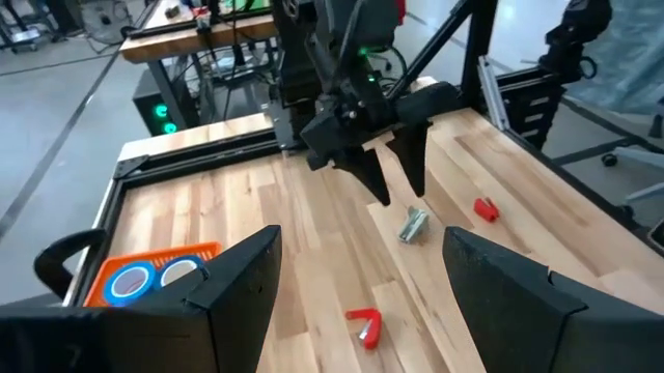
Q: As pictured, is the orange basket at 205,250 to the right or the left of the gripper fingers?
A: left
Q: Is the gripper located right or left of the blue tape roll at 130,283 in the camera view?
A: right
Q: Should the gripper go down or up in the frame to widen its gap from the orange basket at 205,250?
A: up
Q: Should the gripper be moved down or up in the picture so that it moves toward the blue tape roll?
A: down
